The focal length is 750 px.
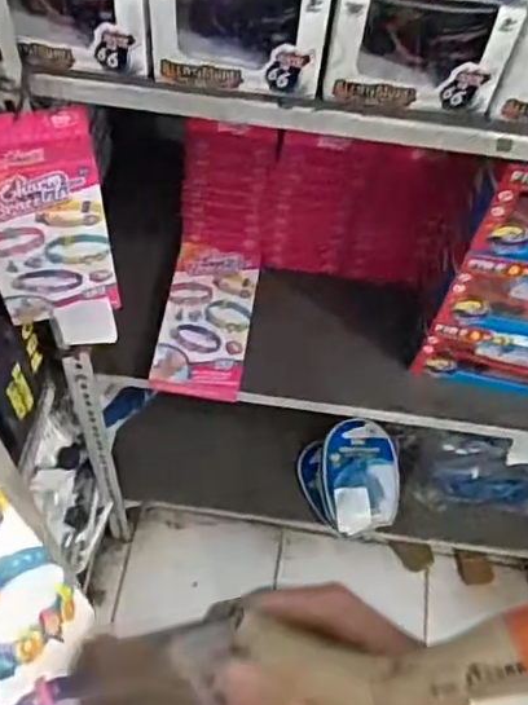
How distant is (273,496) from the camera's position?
4.719ft

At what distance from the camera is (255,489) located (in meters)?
1.45

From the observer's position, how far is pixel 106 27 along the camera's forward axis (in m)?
0.51

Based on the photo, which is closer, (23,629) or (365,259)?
(23,629)

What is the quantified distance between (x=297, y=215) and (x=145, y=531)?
0.82 m

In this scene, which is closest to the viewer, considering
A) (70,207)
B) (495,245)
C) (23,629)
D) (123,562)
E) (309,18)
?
(23,629)

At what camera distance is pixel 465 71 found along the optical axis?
0.51 metres

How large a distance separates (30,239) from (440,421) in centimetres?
59.9

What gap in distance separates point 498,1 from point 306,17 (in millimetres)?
120

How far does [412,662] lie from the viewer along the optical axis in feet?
0.88

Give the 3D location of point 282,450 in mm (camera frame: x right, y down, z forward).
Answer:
(34, 182, 1400)

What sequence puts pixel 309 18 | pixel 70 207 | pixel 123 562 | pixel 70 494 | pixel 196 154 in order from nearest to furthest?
pixel 309 18 → pixel 70 207 → pixel 196 154 → pixel 70 494 → pixel 123 562

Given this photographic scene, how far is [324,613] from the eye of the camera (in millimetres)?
301

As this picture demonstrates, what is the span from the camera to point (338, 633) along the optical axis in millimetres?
300

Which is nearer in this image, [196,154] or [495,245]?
[495,245]

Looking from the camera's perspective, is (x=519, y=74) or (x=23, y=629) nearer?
(x=23, y=629)

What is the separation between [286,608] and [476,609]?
4.474 ft

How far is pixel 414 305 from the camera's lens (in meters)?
0.97

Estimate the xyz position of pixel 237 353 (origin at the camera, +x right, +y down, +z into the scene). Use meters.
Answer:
(-0.033, 0.002, 0.927)

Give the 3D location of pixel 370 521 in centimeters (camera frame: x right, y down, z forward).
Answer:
(17.7, 28.1, 126.1)

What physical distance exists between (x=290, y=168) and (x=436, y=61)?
0.39 metres

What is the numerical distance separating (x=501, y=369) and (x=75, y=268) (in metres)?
0.54

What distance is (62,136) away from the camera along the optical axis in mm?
581
